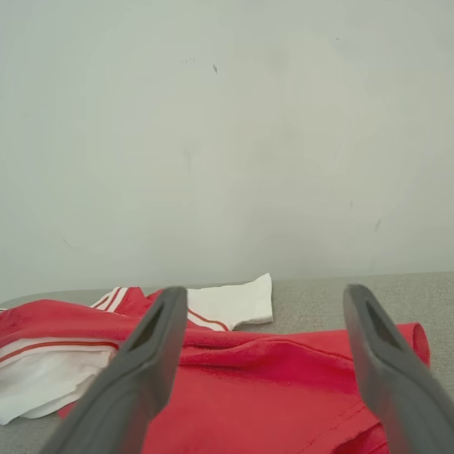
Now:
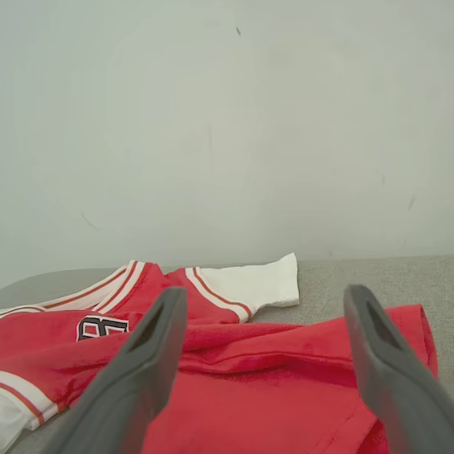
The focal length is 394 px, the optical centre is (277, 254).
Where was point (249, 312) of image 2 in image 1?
[226, 329]
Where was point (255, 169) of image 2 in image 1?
[233, 194]
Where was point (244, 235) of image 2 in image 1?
[223, 257]
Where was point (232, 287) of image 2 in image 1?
[210, 306]
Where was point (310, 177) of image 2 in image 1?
[284, 202]
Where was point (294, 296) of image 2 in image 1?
[268, 314]
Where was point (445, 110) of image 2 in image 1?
[406, 141]
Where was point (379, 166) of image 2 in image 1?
[348, 191]
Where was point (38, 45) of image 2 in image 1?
[22, 76]
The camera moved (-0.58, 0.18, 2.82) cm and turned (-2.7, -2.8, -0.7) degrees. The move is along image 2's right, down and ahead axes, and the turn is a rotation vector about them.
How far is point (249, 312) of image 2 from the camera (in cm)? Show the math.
Same point in image 1: (226, 329)
Lens distortion: small
Without the rotation = (226, 329) rotated by (2.7, 2.8, 0.7) degrees = (245, 309)
Parallax in x = 245 - 249 = -4 px, too small to triangulate
Depth ≈ 31.9 cm
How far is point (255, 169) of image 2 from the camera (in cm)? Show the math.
Same point in image 1: (233, 194)
Lens distortion: small
Without the rotation = (233, 194) rotated by (2.7, 2.8, 0.7) degrees = (253, 175)
Parallax in y = 175 - 169 = 6 px, too small to triangulate
Depth ≈ 54.5 cm
